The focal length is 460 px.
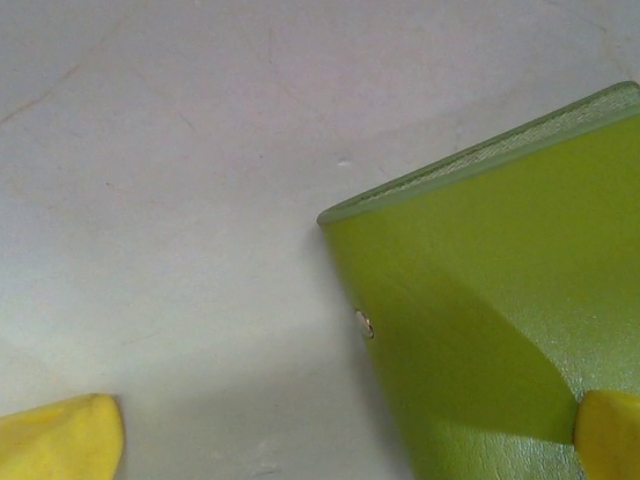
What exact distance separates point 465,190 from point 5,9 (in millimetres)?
89

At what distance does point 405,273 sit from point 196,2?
64 millimetres

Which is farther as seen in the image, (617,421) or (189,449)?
(189,449)

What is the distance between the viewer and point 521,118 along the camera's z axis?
0.309 ft

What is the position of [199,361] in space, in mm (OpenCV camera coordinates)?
(-25, 25, 96)

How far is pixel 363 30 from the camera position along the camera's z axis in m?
0.090

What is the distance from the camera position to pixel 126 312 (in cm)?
9.3

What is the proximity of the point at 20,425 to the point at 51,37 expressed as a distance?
70 millimetres

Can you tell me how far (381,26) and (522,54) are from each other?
3.0cm

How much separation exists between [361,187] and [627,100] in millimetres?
59

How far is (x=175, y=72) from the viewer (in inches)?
3.48

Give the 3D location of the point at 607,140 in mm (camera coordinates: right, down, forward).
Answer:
(51, -18, 79)

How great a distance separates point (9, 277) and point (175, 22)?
0.193 ft

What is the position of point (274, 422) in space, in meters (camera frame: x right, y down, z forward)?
(-0.010, 0.040, 0.098)

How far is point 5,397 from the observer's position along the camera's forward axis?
9.3 cm

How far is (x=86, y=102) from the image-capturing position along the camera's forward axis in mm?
88

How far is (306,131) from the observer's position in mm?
91

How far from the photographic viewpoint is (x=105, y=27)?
3.41 inches

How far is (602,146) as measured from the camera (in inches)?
3.11
